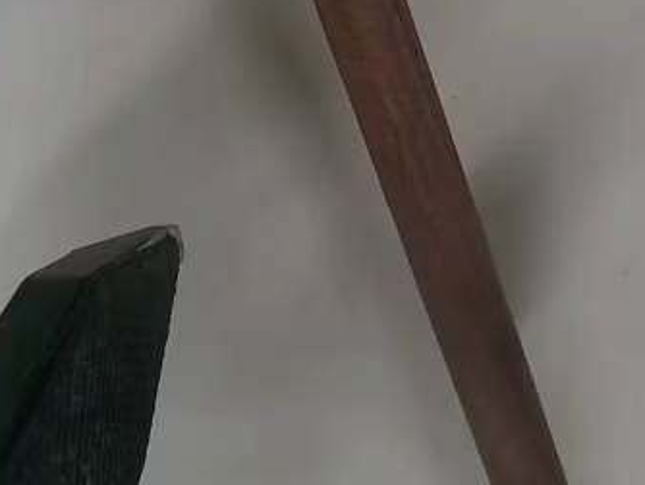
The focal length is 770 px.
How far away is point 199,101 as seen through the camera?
0.145 metres

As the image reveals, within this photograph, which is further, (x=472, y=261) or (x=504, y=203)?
(x=504, y=203)

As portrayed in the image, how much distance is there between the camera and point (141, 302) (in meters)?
0.091

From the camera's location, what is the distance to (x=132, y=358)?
87 millimetres

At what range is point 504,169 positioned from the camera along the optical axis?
0.148 meters

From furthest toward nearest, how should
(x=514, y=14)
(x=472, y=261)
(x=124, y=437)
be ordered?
(x=514, y=14), (x=472, y=261), (x=124, y=437)

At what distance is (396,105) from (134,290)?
42mm

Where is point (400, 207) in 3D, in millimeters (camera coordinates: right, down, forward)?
(11, -5, 105)

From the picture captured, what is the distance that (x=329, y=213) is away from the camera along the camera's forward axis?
146 millimetres

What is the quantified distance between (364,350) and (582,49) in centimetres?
7.2

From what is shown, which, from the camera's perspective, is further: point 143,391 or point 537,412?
point 537,412

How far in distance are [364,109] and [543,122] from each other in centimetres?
5.7

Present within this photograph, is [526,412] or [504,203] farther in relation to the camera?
[504,203]

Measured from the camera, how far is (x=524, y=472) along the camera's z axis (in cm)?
12.0

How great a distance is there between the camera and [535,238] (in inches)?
5.86

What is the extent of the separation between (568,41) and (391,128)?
6.1cm

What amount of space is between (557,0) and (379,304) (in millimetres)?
68

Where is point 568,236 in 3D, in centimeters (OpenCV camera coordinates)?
(4.9, -0.1, 14.9)

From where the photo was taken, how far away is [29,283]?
0.255ft

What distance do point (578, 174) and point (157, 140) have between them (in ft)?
0.270

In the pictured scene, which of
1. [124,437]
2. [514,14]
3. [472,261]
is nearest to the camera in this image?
[124,437]

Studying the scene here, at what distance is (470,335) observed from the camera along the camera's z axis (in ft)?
0.354

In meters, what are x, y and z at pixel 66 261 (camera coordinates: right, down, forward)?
(-0.027, 0.002, 0.084)
